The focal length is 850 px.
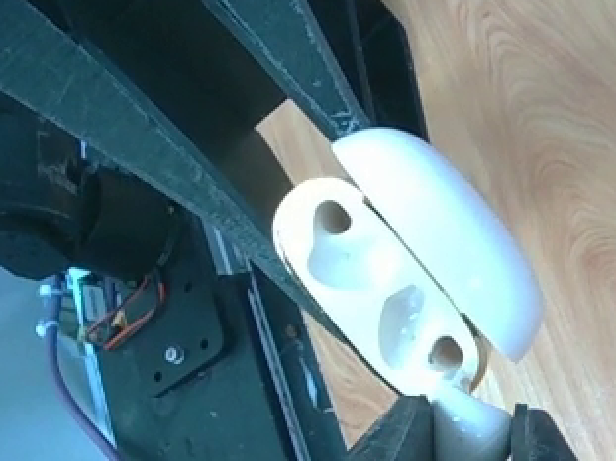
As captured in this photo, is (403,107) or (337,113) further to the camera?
(403,107)

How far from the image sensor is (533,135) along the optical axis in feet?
1.39

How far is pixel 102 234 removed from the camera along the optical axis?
517 millimetres

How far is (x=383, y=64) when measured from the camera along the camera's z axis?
21.1 cm

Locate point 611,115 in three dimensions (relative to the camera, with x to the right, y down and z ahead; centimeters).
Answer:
(14.6, -5.7, 39.8)

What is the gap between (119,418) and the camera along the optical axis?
1.830ft

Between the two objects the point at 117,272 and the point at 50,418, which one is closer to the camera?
the point at 117,272

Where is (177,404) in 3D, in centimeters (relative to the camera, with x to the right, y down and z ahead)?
(-7.5, 10.4, 52.8)

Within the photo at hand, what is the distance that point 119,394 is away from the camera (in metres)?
0.56

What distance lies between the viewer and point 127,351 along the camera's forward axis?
1.855 ft

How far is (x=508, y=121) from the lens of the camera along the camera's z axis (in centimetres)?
43.6

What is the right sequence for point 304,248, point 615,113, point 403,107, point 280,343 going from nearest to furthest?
1. point 304,248
2. point 403,107
3. point 615,113
4. point 280,343

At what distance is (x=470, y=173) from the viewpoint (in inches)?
17.40

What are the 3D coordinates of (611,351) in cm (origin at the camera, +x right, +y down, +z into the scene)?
(13.7, 5.4, 36.7)

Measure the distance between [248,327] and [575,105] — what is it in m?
0.23

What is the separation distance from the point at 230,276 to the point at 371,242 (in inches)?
14.31

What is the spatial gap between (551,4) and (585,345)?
0.18m

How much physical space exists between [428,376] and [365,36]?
0.288 ft

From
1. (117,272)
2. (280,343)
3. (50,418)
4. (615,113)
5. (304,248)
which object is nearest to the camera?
(304,248)

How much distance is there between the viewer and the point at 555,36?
0.43 m

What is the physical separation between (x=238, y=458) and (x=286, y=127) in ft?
0.65

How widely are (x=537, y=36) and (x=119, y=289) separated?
11.98 inches
